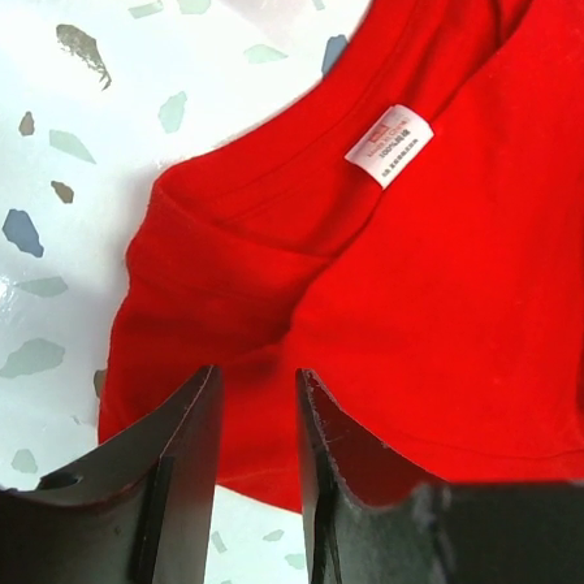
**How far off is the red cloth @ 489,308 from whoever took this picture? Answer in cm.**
approx. 22 cm

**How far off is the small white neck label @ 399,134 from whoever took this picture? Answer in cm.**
approx. 17 cm

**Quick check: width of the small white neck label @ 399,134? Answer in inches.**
approx. 1 in

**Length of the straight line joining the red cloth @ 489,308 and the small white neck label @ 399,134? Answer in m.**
approx. 0.09 m

